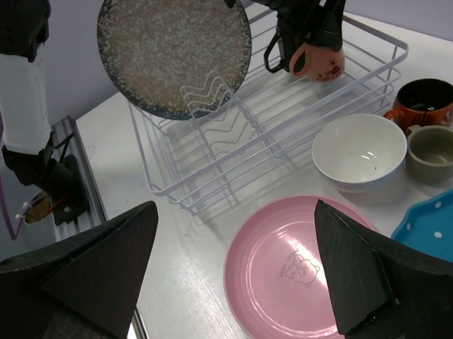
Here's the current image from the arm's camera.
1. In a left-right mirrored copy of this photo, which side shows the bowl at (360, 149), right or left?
Left
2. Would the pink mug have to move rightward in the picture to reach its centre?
No
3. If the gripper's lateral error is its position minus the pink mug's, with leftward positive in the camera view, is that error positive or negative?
Positive
